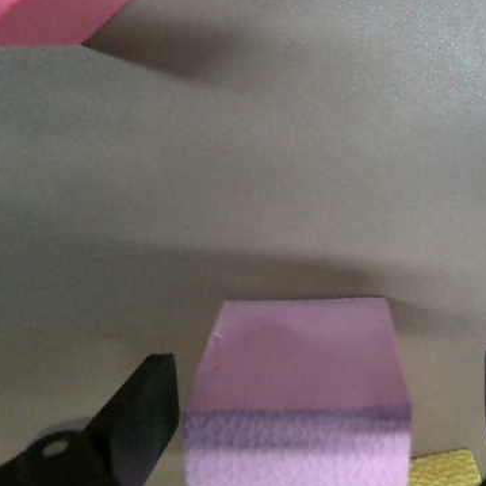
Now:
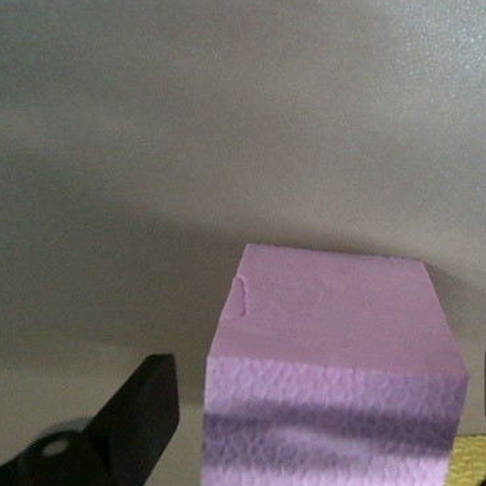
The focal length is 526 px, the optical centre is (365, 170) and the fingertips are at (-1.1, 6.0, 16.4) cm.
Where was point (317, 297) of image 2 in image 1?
[283, 346]
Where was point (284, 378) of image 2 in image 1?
[251, 423]
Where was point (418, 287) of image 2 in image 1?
[378, 324]
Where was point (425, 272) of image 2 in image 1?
[386, 308]
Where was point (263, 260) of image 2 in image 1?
[237, 316]
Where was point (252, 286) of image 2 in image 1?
[226, 342]
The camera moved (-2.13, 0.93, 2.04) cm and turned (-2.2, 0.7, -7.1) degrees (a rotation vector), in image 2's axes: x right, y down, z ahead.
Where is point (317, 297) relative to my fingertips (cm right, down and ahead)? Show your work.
In image 1: (283, 346)
Lens distortion: small
With the camera's turn undone = (283, 346) rotated by (2.2, -0.7, 7.1) degrees = (258, 313)
Shift in x = 258 - 317 = -59 px
Pixels from centre = 258 - 365 = -107 px
Depth = (focal length × move right - pixels from centre × move ahead) / shift = (526 × (-2.13) - (-107) × 2.04) / (-59) = (-1120.38 - (-218.28)) / (-59) = -902.1 / (-59) = 15.3 cm
Right of the camera = (x - centre x) × depth / focal length = (317 - 365) × 15.3 / 526 = -1.4 cm
Down from the camera = (y - centre y) × depth / focal length = (297 - 170) × 15.3 / 526 = 3.7 cm
Offset = (right, down, depth) - fingertips = (-1.4, 3.7, 15.3) - (-1.1, 6.0, 16.4) = (-0.3, -2.3, -1.1) cm
Between the fingers? no
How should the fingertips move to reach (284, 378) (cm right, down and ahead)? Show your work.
In image 1: (251, 423)
Lens distortion: small
With the camera's turn undone = (251, 423) rotated by (2.2, -0.7, 7.1) degrees = (217, 383)
Shift in x = 217 - 284 = -67 px
Pixels from centre = 217 - 365 = -148 px
Depth = (focal length × move right - pixels from centre × move ahead) / shift = (526 × (-2.13) - (-148) × 2.04) / (-67) = (-1120.38 - (-301.92)) / (-67) = -818.46 / (-67) = 12.2 cm
Right of the camera = (x - centre x) × depth / focal length = (284 - 365) × 12.2 / 526 = -1.9 cm
Down from the camera = (y - centre y) × depth / focal length = (378 - 170) × 12.2 / 526 = 4.8 cm
Offset = (right, down, depth) - fingertips = (-1.9, 4.8, 12.2) - (-1.1, 6.0, 16.4) = (-0.8, -1.2, -4.2) cm
Between the fingers? maybe
